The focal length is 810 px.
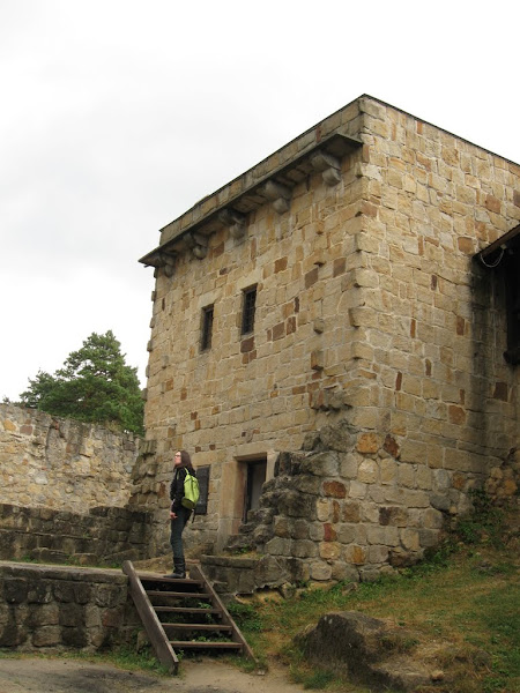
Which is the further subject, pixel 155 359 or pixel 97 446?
pixel 97 446

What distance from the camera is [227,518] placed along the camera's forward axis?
37.7ft

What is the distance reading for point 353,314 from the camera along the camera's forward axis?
9.92 metres

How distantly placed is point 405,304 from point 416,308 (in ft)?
0.76

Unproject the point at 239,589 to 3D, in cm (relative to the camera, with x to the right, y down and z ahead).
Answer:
(-21, 258, 857)

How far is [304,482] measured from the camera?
9.04m

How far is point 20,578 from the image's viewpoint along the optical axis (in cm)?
770

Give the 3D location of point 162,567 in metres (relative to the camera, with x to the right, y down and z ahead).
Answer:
(-1.26, 2.86, 10.45)

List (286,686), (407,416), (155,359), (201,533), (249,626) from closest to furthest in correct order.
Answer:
(286,686) → (249,626) → (407,416) → (201,533) → (155,359)

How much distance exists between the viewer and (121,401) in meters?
32.6

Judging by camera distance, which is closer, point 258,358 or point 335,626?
point 335,626

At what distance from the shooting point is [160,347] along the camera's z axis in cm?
1445

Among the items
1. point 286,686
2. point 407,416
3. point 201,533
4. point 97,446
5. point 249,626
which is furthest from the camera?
point 97,446

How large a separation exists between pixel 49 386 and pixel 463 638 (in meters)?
29.2

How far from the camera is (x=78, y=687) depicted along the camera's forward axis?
630 cm

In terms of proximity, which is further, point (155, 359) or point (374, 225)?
point (155, 359)

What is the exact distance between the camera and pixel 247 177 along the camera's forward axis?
12711 mm

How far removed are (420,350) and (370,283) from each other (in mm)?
1129

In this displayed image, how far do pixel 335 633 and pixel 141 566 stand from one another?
4362mm

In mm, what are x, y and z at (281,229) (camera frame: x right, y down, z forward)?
(312, -1712, 11789)

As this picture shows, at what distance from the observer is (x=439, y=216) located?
439 inches

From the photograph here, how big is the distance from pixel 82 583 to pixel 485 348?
629 cm

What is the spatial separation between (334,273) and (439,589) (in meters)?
4.13
